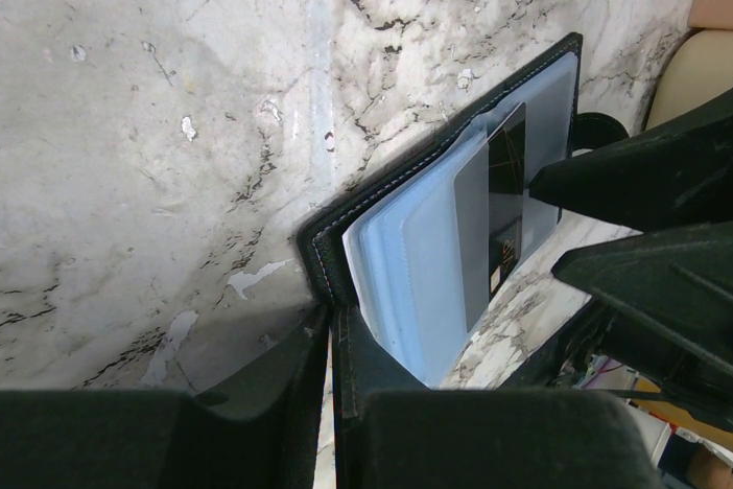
how far do the fingers have to go forward to get to the dark card seen at (507, 200)
Report lengths in centimetres. Round it. Write numbers in words.
Answer: six centimetres
Give me the side offset to the tan dish seen at (705, 68), measured from the fingertips. Report lengths in centimetres. Round it. Write numbers in words.
Answer: twenty-three centimetres to the right
right of the claw: the dark card seen at (507, 200)? Reply YES or NO.
Answer: YES
How far must I translate sideways so my jaws align with the card holder seen at (417, 272)? Report lengths in centimetres. Round it. Write numbers in words.
Answer: three centimetres to the right
